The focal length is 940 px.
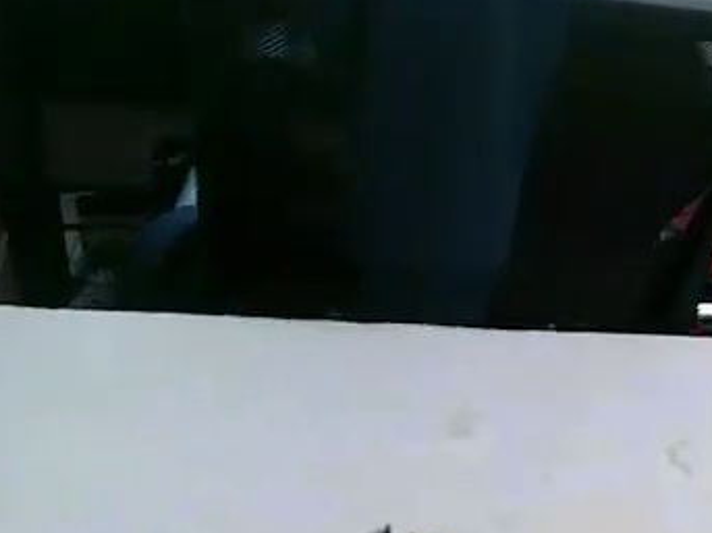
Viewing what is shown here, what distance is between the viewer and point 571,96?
29.97 inches

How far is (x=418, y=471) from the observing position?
18.23 inches

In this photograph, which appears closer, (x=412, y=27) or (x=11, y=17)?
(x=412, y=27)

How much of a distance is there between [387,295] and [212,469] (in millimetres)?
354

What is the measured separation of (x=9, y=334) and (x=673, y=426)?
1.303 feet

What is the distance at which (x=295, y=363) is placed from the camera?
22.04 inches

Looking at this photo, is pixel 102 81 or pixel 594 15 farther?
pixel 102 81

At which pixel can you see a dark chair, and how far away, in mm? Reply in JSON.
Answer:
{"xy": [457, 108], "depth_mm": 718}

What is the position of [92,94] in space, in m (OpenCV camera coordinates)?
(-0.486, -0.316, 1.863)

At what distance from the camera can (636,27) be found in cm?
72.4

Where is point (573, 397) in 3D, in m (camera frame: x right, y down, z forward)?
(0.125, 0.074, 0.524)

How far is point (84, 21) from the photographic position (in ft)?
5.927

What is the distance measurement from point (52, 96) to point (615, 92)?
1364 millimetres

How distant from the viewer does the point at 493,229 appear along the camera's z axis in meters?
0.757

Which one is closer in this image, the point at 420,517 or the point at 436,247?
the point at 420,517

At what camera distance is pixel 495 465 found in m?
0.468

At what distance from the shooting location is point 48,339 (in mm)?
590

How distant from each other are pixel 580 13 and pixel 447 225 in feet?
0.622
